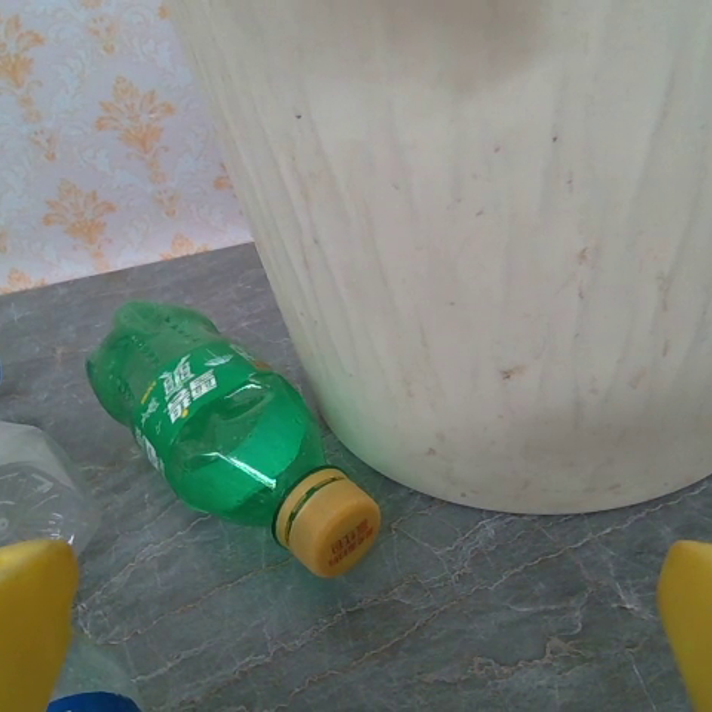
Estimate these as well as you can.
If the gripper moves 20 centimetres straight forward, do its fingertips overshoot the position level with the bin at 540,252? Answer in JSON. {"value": true}
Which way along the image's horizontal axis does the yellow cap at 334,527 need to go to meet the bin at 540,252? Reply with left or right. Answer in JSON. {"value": "right"}
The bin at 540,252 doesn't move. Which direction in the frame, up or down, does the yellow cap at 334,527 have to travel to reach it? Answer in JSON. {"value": "up"}
